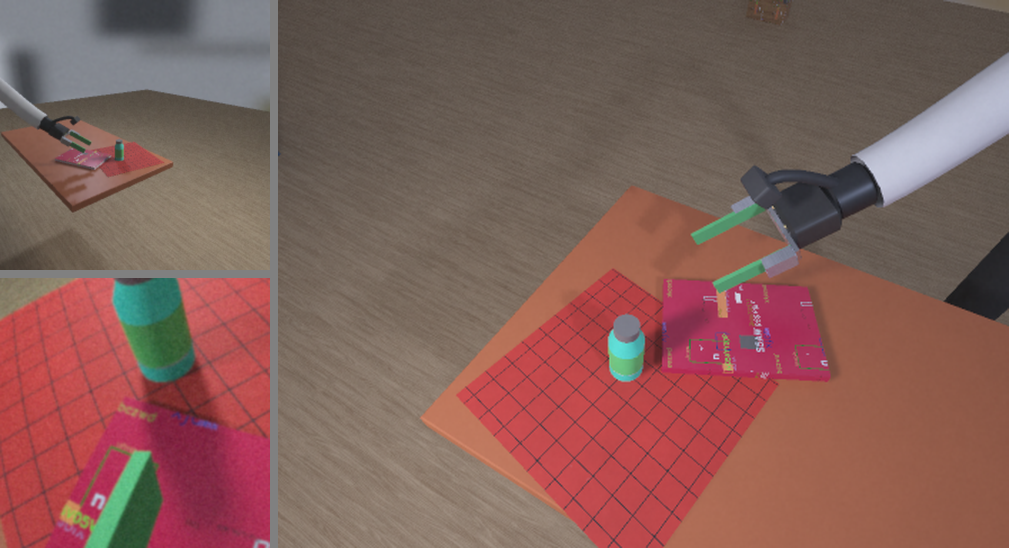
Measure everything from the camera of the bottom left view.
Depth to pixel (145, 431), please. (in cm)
Somewhere near 21.2 centimetres.

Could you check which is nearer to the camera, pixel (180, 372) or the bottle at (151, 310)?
the bottle at (151, 310)

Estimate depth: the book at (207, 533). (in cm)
Its depth is about 16.8 centimetres.

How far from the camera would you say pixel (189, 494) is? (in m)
It's roughly 0.182 metres from the lens.

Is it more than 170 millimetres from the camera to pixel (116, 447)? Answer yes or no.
Yes

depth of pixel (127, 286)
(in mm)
Approximately 186 millimetres.

